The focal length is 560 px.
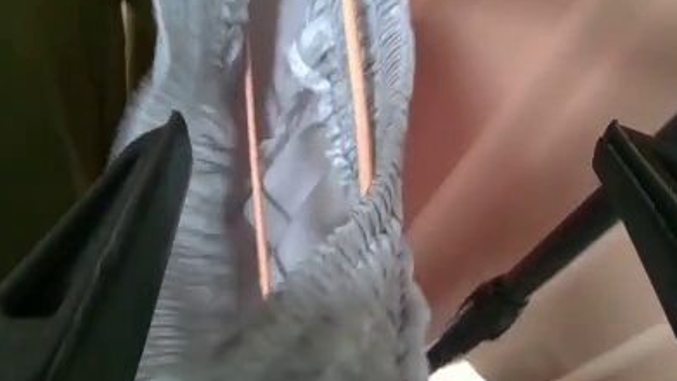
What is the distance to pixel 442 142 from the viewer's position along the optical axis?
663 mm

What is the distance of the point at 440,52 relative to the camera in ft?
1.784

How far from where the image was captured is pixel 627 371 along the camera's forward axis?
0.764m

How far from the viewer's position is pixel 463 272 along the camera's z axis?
0.896 metres

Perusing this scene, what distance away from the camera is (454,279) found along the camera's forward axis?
922mm
